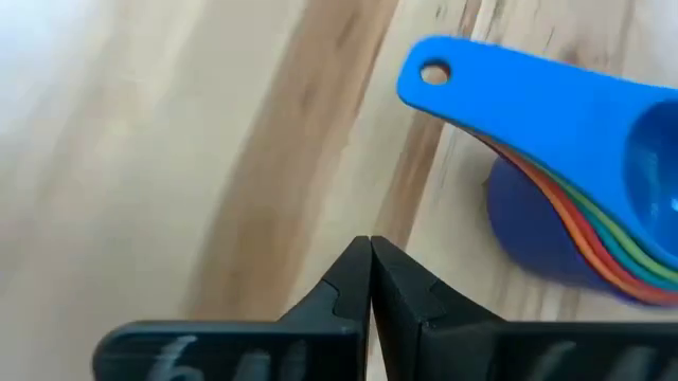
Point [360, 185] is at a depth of 0.17 meters.
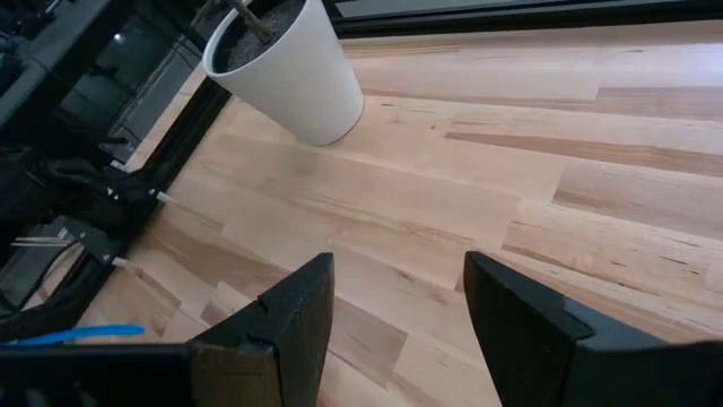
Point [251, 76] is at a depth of 0.32 meters.
